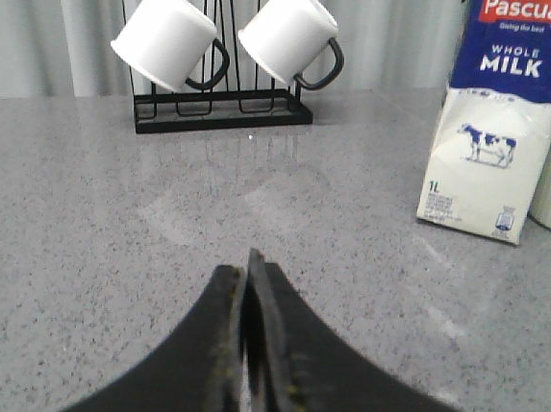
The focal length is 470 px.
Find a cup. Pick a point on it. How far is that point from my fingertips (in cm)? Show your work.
Where the fingertips would meet: pixel (242, 322), depth ≈ 11.6 cm
Cup: pixel (167, 35), depth ≈ 49.6 cm
Ahead = object depth − fingertip depth = 49.6 − 11.6 = 38.0 cm
Right of the fingertips ≈ -7.9 cm
Down from the fingertips ≈ -19.3 cm
Total distance = √(ahead² + right² + down²) = √(38.0² + (-7.9)² + (-19.3)²) = 43.3 cm
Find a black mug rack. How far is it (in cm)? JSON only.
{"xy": [234, 107], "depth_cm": 65.7}
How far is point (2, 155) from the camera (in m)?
0.510
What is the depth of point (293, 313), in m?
0.087
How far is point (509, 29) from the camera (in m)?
0.303
